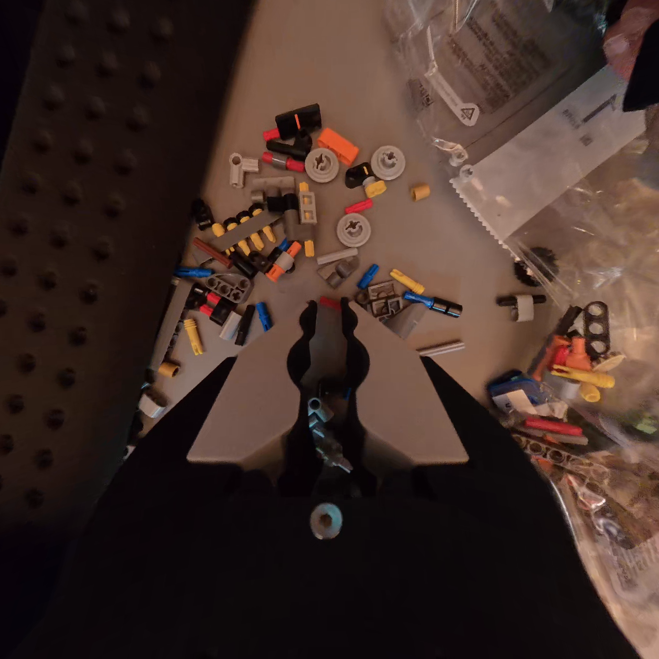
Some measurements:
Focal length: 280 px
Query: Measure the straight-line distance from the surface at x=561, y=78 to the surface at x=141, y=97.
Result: 222 mm.
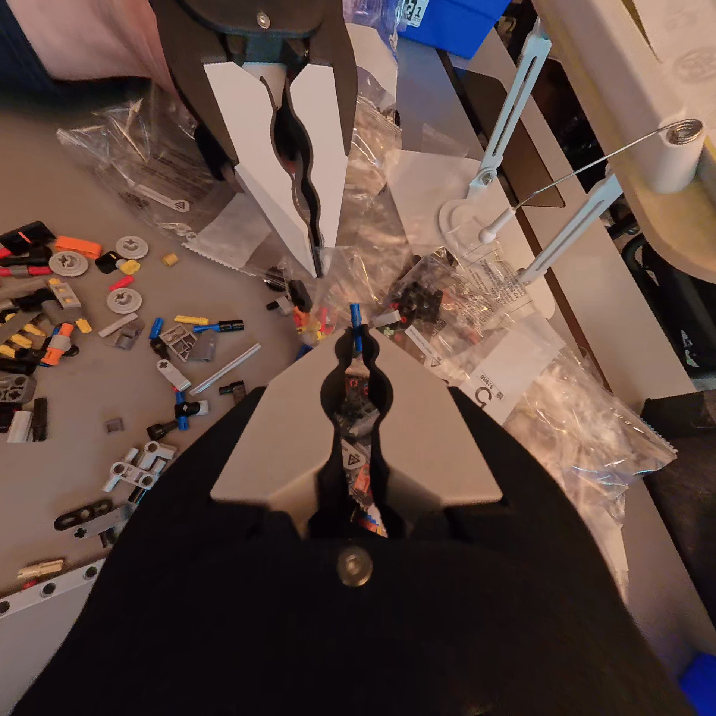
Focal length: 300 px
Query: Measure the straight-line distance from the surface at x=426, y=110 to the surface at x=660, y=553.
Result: 550 mm.
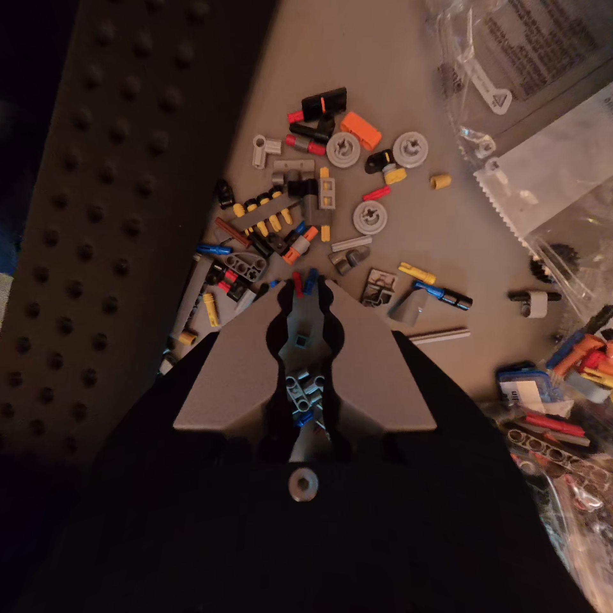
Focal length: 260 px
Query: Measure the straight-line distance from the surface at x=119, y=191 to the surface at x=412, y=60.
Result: 174 mm.
